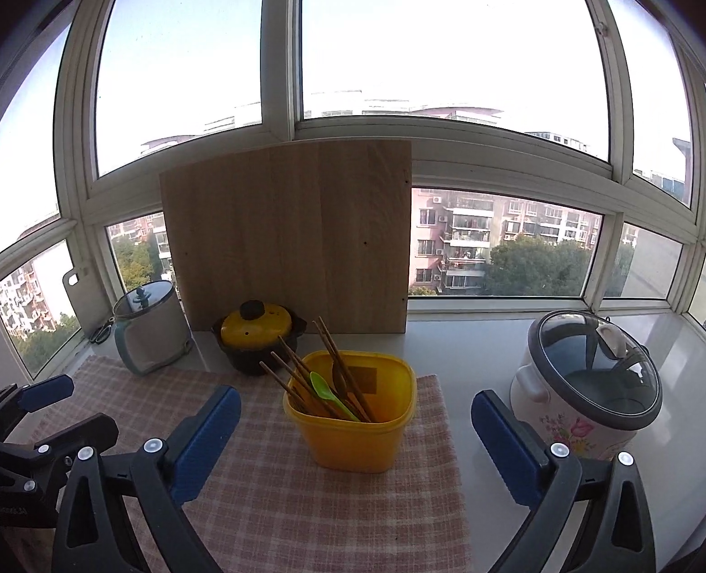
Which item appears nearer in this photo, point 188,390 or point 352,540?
point 352,540

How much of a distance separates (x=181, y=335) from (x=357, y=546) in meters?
0.56

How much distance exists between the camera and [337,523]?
0.25 m

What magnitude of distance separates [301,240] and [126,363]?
1.520ft

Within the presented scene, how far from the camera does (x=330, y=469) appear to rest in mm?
330

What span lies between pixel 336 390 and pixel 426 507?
8.02 inches

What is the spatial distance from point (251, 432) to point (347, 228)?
0.41 metres

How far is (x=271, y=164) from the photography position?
491 millimetres

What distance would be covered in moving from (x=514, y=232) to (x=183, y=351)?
33.78 inches

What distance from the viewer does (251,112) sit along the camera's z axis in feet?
1.64

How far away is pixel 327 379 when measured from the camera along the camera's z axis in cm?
36.0

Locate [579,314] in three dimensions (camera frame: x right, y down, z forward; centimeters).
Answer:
(41.6, 4.2, 38.8)

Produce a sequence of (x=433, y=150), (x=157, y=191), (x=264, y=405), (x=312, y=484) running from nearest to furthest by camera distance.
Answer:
(x=312, y=484) < (x=264, y=405) < (x=433, y=150) < (x=157, y=191)

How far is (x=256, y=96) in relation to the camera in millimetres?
487

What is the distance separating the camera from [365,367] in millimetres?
359

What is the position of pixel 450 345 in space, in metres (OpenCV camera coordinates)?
(0.214, 0.127, 0.578)

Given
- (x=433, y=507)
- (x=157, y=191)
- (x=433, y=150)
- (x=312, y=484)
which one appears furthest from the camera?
(x=157, y=191)

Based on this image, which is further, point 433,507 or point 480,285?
point 480,285

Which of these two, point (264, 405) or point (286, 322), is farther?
point (286, 322)

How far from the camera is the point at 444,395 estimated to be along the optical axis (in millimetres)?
448

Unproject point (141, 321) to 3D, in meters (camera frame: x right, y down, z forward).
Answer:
(-0.436, 0.063, 0.453)

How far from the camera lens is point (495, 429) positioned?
0.265ft

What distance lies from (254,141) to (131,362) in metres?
0.53
